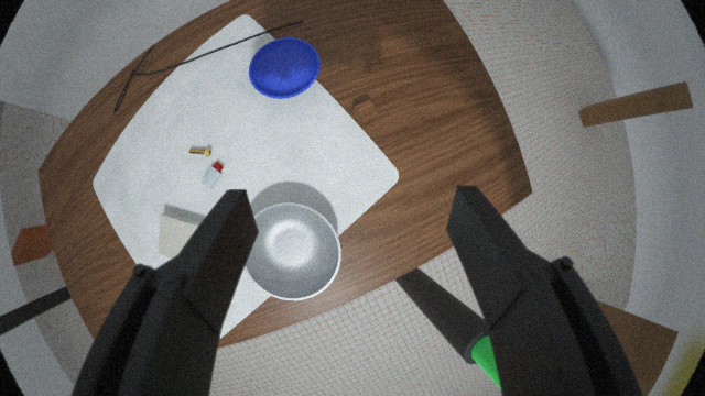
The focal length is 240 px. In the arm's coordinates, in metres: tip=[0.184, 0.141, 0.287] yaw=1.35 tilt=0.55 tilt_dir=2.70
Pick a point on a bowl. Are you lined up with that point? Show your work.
Bowl: pixel (293, 252)
Spot straight below the gripper: (329, 195)
Gap right in the image ≈ -0.053 m
Gap up in the image ≈ -0.076 m
Image right, in the arm's axes = (cos(yaw), sin(yaw)) = (cos(1.35), sin(1.35)) = (0.219, 0.976)
Image up, in the arm's axes = (-sin(yaw), cos(yaw)) = (-0.976, 0.219)
Move = gap right × image right + gap up × image up = -0.053 × (0.219, 0.976) + (-0.076) × (-0.976, 0.219) = (0.063, -0.068) m
Goal = tip + move = (0.184, 0.141) + (0.063, -0.068) = (0.247, 0.073) m
Distance to move = √(0.063² + (-0.068)²) = 0.093 m
Lined up (within 0.02 m)? 0.093 ≥ 0.02, so no
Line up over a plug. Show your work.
Plug: pixel (213, 175)
Spot straight below the gripper: (329, 195)
Gap right in the image ≈ -0.163 m
Gap up in the image ≈ 0.032 m
Image right, in the arm's axes = (cos(yaw), sin(yaw)) = (cos(1.35), sin(1.35)) = (0.219, 0.976)
Image up, in the arm's axes = (-sin(yaw), cos(yaw)) = (-0.976, 0.219)
Move = gap right × image right + gap up × image up = -0.163 × (0.219, 0.976) + 0.032 × (-0.976, 0.219) = (-0.067, -0.152) m
Goal = tip + move = (0.184, 0.141) + (-0.067, -0.152) = (0.117, -0.011) m
Distance to move = √((-0.067)² + (-0.152)²) = 0.166 m
Lined up before the move (within 0.02 m)? 0.166 ≥ 0.02, so no
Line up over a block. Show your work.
Block: pixel (365, 111)
Spot straight below the gripper: (329, 195)
Gap right in the image ≈ 0.047 m
Gap up in the image ≈ 0.110 m
Image right, in the arm's axes = (cos(yaw), sin(yaw)) = (cos(1.35), sin(1.35)) = (0.219, 0.976)
Image up, in the arm's axes = (-sin(yaw), cos(yaw)) = (-0.976, 0.219)
Move = gap right × image right + gap up × image up = 0.047 × (0.219, 0.976) + 0.110 × (-0.976, 0.219) = (-0.097, 0.070) m
Goal = tip + move = (0.184, 0.141) + (-0.097, 0.070) = (0.087, 0.211) m
Distance to move = √((-0.097)² + 0.070²) = 0.120 m
Lined up before the move (within 0.02 m)? 0.120 ≥ 0.02, so no
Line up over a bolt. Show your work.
Bolt: pixel (201, 151)
Spot straight below the gripper: (329, 195)
Gap right in the image ≈ -0.184 m
Gap up in the image ≈ 0.067 m
Image right, in the arm's axes = (cos(yaw), sin(yaw)) = (cos(1.35), sin(1.35)) = (0.219, 0.976)
Image up, in the arm's axes = (-sin(yaw), cos(yaw)) = (-0.976, 0.219)
Move = gap right × image right + gap up × image up = -0.184 × (0.219, 0.976) + 0.067 × (-0.976, 0.219) = (-0.106, -0.165) m
Goal = tip + move = (0.184, 0.141) + (-0.106, -0.165) = (0.078, -0.024) m
Distance to move = √((-0.106)² + (-0.165)²) = 0.196 m
Lined up before the move (within 0.02 m)? 0.196 ≥ 0.02, so no
